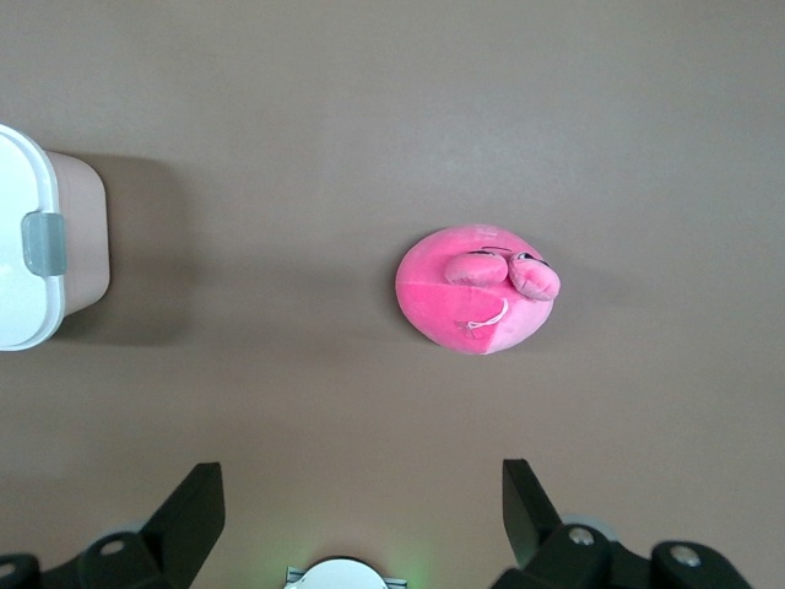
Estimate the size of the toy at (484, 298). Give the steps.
Actual span ≈ 16.4 cm
Edge pixels: (424, 238), (525, 339)
Span in pixels = sqrt((525 - 424)^2 + (339 - 238)^2) = 143 px
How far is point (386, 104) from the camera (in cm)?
59.8
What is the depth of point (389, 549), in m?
0.723
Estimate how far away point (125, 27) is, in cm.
58.5
